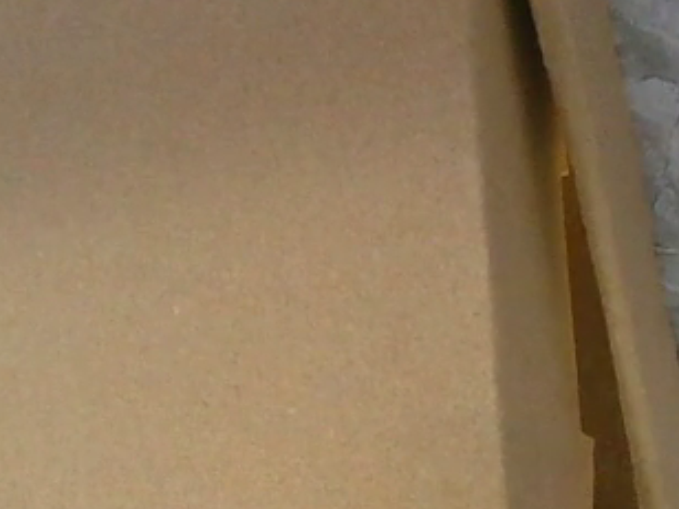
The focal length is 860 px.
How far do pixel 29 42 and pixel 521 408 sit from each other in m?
0.11

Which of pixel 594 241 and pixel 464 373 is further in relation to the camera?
pixel 594 241

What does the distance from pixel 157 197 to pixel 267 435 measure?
0.136 feet

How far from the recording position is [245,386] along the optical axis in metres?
0.12

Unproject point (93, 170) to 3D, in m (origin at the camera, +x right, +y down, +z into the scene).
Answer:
(-0.038, -0.013, 0.143)

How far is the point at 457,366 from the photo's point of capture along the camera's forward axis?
99mm

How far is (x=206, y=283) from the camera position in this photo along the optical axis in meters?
0.12

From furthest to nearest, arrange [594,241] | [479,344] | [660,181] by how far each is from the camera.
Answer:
[660,181]
[594,241]
[479,344]

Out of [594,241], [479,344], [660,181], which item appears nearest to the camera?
[479,344]

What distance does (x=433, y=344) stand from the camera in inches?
3.98

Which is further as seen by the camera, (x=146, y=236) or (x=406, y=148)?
(x=146, y=236)

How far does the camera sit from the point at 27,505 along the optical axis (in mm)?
141

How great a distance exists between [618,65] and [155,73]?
0.07 metres

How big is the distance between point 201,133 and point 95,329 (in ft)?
0.11

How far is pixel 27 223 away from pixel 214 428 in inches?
2.16

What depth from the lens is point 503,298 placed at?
3.96 inches

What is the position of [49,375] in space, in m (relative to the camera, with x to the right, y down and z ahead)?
(-0.045, 0.019, 0.142)

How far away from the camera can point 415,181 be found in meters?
0.11

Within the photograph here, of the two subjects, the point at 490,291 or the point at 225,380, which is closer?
the point at 490,291

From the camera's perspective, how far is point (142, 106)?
0.454ft

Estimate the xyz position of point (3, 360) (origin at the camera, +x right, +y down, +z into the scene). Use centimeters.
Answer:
(-5.5, 1.8, 14.9)

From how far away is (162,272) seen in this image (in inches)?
5.13
